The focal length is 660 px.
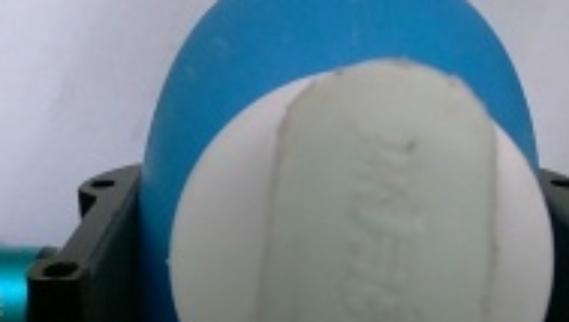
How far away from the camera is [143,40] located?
424mm

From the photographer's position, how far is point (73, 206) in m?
0.419

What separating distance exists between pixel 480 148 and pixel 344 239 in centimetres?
1.7

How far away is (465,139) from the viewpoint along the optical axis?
0.066 m

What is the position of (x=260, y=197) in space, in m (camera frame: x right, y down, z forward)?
(-0.003, 0.004, 0.067)

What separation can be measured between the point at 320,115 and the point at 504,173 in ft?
0.067

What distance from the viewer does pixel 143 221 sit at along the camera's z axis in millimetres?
92

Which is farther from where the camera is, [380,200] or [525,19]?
[525,19]

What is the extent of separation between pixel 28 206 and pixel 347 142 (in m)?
0.395

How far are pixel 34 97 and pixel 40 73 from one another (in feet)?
0.053

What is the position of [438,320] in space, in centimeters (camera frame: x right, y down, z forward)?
(1.6, 1.6, 6.6)

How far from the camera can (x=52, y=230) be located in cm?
41.9

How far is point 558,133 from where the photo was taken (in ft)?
1.399

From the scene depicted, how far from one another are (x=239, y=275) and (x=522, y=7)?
408 mm

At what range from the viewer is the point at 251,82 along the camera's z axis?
82 mm

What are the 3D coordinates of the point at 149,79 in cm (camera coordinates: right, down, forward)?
(-8.7, -5.2, 42.3)

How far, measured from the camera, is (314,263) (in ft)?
0.217

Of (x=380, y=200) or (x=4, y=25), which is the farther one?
(x=4, y=25)

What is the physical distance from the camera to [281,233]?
6.6cm

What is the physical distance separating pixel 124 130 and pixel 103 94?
27 millimetres
